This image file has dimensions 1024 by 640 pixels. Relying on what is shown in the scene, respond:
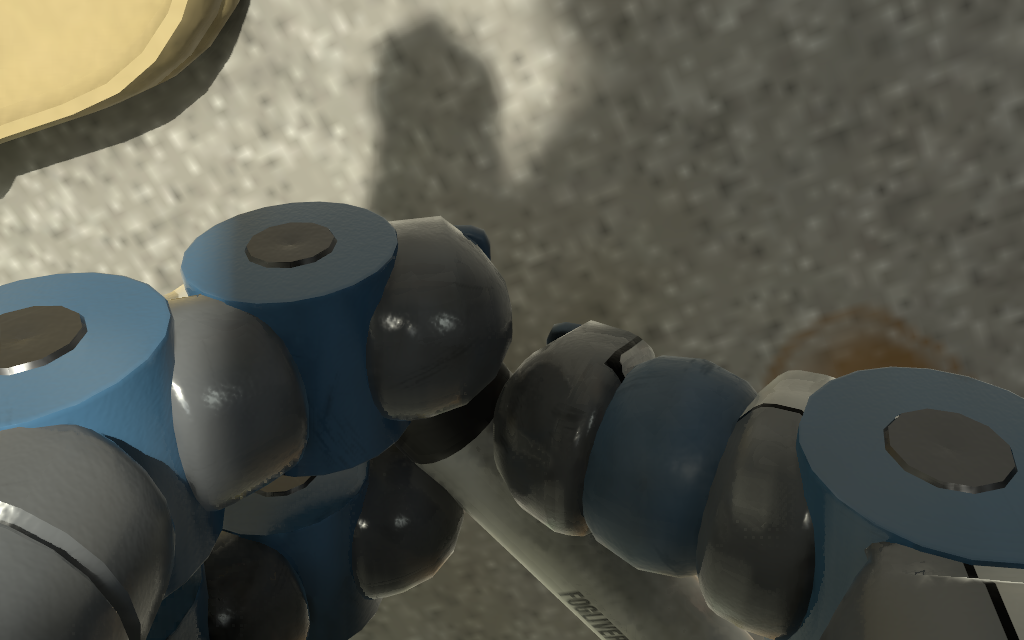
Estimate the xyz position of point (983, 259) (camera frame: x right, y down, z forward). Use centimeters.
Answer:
(10.5, -1.4, 19.3)

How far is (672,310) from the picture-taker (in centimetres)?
21.1

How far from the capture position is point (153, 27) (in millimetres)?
174

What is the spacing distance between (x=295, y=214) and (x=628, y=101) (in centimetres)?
11.6

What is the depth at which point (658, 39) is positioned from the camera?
0.183 metres

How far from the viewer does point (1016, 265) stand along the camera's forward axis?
19.2 cm

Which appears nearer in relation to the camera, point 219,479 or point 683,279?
point 219,479

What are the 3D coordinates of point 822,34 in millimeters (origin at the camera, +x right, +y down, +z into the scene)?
(64, -59, 177)

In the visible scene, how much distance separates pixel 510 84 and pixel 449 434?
11.3cm

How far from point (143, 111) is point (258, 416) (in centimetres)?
16.2

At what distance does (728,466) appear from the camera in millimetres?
83

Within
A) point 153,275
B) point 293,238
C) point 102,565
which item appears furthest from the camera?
point 153,275

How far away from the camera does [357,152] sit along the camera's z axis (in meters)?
0.206

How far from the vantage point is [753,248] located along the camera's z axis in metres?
0.201

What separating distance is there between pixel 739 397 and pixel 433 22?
0.428 ft

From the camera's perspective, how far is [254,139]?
0.210 meters

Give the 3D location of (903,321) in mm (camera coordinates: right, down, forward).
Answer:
(92, 0, 203)

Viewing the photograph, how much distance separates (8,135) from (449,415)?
14.5cm

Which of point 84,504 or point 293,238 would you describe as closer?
point 84,504

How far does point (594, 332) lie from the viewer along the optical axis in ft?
0.327

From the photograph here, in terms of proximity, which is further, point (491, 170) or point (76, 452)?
point (491, 170)

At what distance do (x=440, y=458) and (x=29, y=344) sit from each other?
48 millimetres

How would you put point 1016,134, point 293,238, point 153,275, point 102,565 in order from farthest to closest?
point 153,275, point 1016,134, point 293,238, point 102,565
